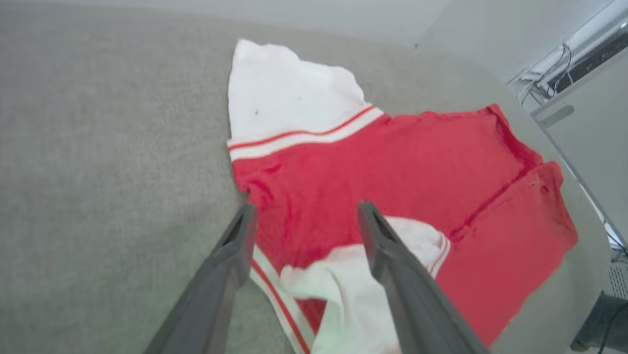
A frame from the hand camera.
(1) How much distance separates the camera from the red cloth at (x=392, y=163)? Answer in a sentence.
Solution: The estimated depth of the red cloth at (x=392, y=163) from the camera is 10.6 inches.
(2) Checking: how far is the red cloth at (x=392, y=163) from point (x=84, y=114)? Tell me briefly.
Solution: Straight-line distance, the red cloth at (x=392, y=163) to point (x=84, y=114): 10.9 inches.
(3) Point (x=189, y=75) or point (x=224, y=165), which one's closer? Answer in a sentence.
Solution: Out of point (x=224, y=165) and point (x=189, y=75), closest to the camera is point (x=224, y=165).
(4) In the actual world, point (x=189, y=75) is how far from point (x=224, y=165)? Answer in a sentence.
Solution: Measured in 3D, the distance from point (x=189, y=75) to point (x=224, y=165) is 4.3 inches.
